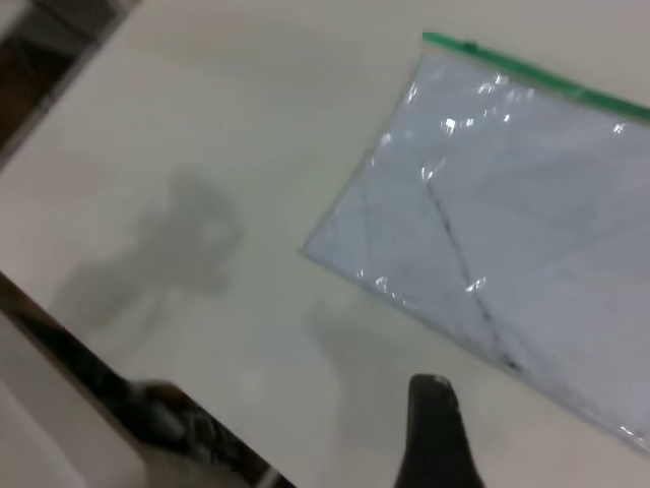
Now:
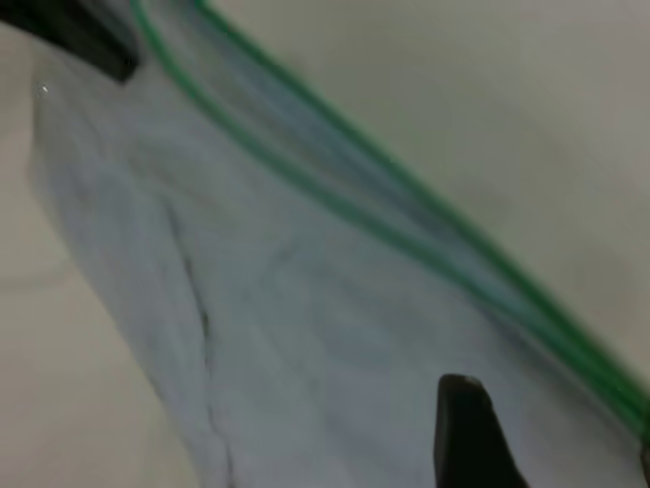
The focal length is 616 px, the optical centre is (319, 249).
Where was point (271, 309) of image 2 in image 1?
[486, 186]
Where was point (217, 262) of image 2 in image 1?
[442, 167]
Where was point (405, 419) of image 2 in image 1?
[599, 229]
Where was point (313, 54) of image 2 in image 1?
[482, 27]
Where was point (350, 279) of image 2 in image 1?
[540, 153]
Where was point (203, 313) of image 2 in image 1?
[439, 199]
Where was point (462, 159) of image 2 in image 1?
[604, 60]
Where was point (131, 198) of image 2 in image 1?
[375, 144]
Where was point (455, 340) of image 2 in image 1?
[625, 169]
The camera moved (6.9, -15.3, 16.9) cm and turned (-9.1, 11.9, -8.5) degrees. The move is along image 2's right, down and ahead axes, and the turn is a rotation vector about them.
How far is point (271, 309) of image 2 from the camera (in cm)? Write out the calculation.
Same point in image 1: (486, 186)
Lens distortion: small
Without the rotation = (486, 186) rotated by (9.1, -11.9, 8.5) degrees = (371, 105)
Disparity in y = 105 − 309 = -204 px
Pixels from centre = 105 − 249 = -144 px
Depth = (focal length × move down − pixels from centre × move ahead) / disparity = (616 × (-15.3) − (-144) × 16.9) / (-204) = (-9424.8 − (-2433.6)) / (-204) = -6991.2 / (-204) = 34.3 cm
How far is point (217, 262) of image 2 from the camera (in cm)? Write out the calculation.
Same point in image 1: (442, 167)
Lens distortion: small
Without the rotation = (442, 167) rotated by (9.1, -11.9, 8.5) degrees = (333, 77)
Disparity in y = 77 − 262 = -185 px
Pixels from centre = 77 − 249 = -172 px
Depth = (focal length × move down − pixels from centre × move ahead) / disparity = (616 × (-15.3) − (-172) × 16.9) / (-185) = (-9424.8 − (-2906.8)) / (-185) = -6518 / (-185) = 35.2 cm
